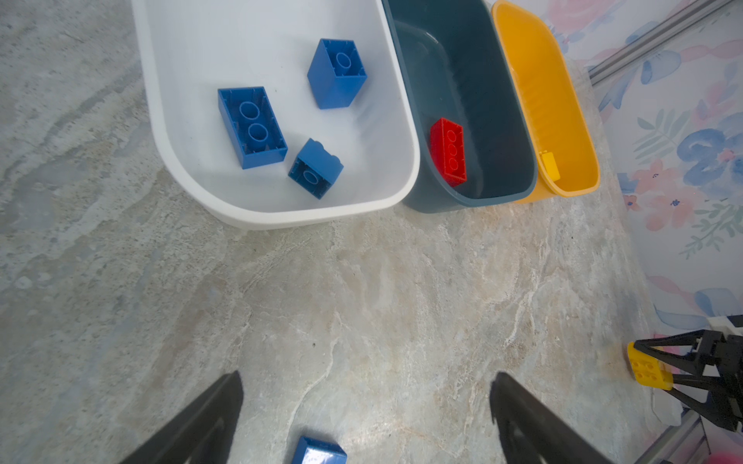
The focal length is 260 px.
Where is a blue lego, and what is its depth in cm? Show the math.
Pixel: (336, 74)
Endpoints: (309, 81), (361, 63)
Size in pixels = sqrt((361 - 309)**2 + (81 - 63)**2) = 55 px
True size ~ 4.8 cm
Depth = focal length * true size / size in pixels = 260 * 4.8 / 55 = 22.7 cm
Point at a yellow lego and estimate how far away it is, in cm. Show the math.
Pixel: (651, 374)
Endpoints: (638, 383), (655, 359)
Size in pixels = sqrt((655 - 638)**2 + (383 - 359)**2) = 29 px
True size ~ 4.4 cm
Depth = focal length * true size / size in pixels = 260 * 4.4 / 29 = 39.4 cm
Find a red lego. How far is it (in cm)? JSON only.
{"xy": [447, 134], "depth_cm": 28.5}
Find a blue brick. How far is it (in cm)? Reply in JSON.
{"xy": [315, 169], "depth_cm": 19.0}
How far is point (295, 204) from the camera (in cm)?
21.0
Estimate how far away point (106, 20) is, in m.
0.18
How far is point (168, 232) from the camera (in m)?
0.17
